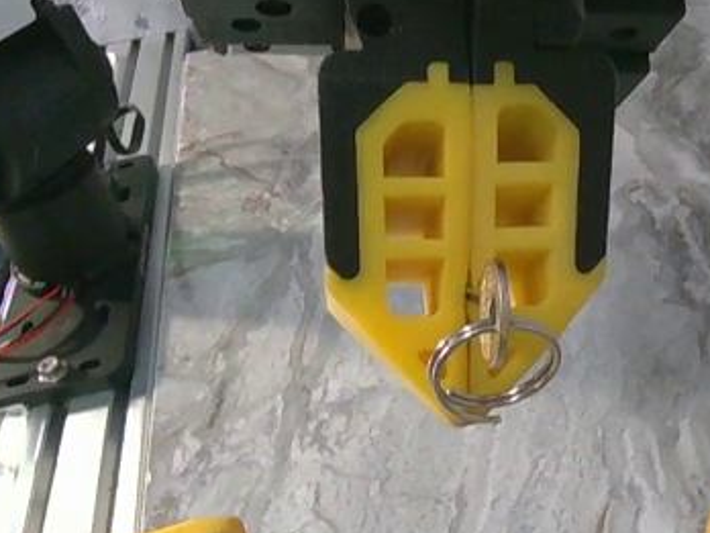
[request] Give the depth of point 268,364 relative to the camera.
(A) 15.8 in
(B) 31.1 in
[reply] A
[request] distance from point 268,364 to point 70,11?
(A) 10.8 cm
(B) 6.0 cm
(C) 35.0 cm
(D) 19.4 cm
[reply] D
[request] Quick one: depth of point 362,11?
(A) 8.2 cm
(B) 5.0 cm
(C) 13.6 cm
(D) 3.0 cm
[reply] C
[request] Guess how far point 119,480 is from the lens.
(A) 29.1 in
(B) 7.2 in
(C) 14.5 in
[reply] C
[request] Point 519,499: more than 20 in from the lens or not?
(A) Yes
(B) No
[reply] B
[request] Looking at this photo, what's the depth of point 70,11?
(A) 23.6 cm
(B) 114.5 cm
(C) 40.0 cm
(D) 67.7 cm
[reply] C
